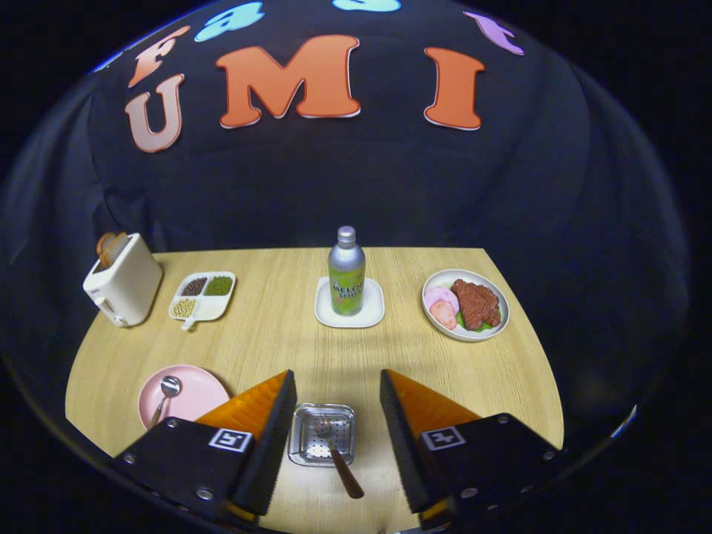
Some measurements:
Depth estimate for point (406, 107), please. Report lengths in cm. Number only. 42.2
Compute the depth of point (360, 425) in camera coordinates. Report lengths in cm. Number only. 28.7
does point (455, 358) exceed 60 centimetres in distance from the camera no
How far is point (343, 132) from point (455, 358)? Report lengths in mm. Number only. 590
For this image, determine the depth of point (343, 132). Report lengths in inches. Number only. 19.0
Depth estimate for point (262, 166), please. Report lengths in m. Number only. 0.554
